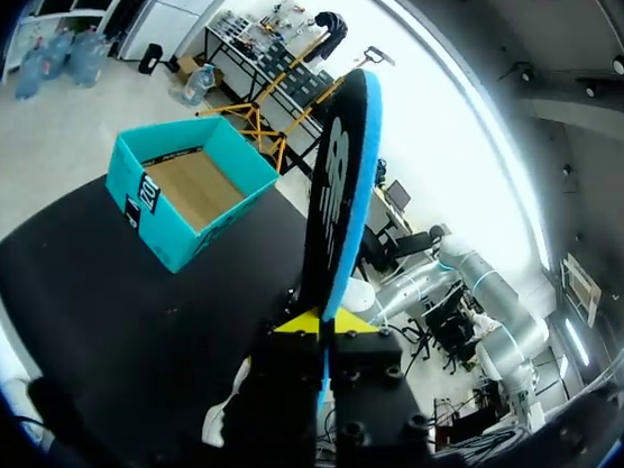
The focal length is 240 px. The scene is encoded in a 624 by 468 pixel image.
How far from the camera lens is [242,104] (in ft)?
7.642

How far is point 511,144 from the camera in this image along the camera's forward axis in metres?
2.109

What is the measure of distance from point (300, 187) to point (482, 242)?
311.5 cm

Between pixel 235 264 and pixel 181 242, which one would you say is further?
pixel 235 264

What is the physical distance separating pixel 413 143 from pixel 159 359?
11.083 feet

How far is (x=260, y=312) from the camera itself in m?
0.567

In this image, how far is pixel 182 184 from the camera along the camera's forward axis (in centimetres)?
59.1

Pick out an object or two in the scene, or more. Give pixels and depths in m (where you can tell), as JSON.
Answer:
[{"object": "insole", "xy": [341, 184]}, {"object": "open shoebox", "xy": [156, 200], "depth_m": 0.355}]

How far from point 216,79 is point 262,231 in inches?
113.19

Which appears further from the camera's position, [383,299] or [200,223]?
[383,299]

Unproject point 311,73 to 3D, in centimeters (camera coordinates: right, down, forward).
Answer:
(-2.9, -192.0, 237.2)

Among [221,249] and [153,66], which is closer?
[221,249]

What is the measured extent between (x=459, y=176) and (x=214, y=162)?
10.970ft

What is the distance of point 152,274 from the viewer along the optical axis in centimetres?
40.5

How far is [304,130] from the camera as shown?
121.09 inches

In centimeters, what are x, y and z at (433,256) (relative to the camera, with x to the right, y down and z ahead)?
(170.9, 33.1, 301.7)

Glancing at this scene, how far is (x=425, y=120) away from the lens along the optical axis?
2.682m

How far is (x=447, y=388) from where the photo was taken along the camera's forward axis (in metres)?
2.757
